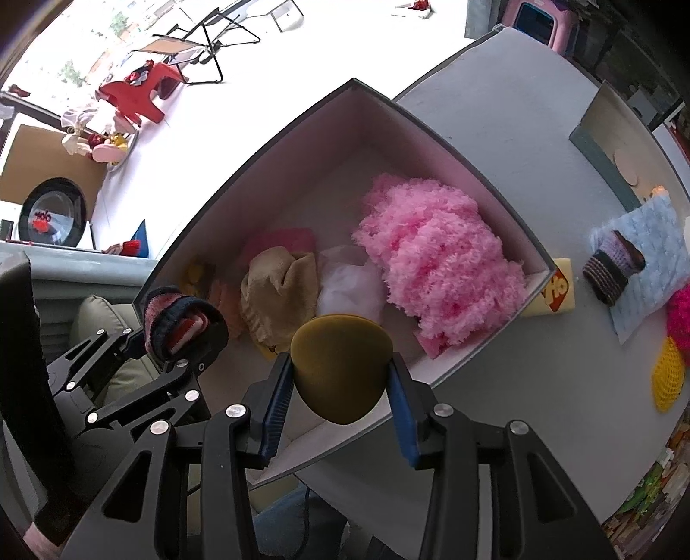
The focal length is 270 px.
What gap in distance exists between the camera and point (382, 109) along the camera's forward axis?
160 millimetres

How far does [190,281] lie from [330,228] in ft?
0.446

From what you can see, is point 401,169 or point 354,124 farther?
point 401,169

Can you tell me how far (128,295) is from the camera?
0.645 m

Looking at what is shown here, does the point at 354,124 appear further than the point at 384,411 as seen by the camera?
Yes

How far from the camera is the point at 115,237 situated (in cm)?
112.8

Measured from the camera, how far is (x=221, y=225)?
202mm

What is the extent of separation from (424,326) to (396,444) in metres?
0.153

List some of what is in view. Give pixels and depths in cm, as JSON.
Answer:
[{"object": "open box", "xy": [440, 137], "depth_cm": 13.5}]

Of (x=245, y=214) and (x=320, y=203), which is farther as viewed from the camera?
(x=320, y=203)

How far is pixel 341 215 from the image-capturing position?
24.3 cm

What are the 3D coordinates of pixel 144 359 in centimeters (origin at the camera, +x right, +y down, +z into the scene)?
(-46.7, 15.9, 50.2)

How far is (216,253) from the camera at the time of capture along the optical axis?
0.227 metres

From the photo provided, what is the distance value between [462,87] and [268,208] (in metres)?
0.273

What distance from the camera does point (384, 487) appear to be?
22.7 centimetres

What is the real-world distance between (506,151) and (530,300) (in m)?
0.190

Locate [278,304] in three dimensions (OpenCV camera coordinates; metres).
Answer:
(-0.044, 0.008, 0.190)

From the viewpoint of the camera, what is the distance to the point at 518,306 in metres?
0.125
